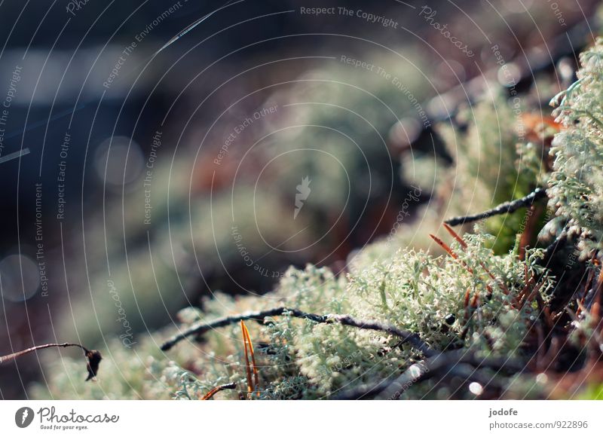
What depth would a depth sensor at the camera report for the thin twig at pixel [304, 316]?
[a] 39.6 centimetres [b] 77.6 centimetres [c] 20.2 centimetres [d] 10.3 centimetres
a
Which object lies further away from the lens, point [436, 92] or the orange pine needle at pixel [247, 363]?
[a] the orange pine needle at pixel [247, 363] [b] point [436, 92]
b
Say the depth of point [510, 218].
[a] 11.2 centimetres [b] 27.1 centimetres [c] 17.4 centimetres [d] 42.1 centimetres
d
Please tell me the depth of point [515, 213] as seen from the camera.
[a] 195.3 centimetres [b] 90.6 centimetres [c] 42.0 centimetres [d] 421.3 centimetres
c
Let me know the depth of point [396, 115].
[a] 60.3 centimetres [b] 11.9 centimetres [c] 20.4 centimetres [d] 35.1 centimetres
a
